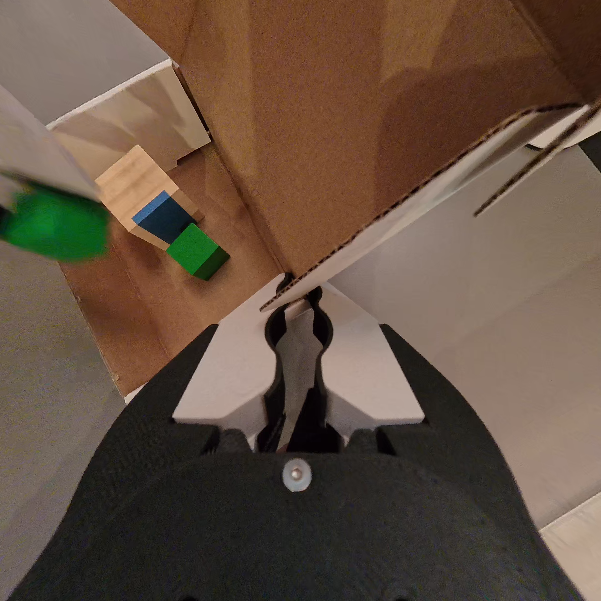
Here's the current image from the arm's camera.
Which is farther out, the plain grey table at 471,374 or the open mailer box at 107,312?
The plain grey table
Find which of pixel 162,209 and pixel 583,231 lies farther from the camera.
Pixel 583,231
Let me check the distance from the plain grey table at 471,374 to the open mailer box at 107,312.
23.2 centimeters
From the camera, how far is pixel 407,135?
8.0 centimeters
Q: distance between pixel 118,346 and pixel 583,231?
30.8 centimeters
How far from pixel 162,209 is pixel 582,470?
30.9 centimeters
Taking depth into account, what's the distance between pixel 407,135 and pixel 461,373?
15.5 centimeters
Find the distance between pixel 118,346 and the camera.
13.9 centimeters
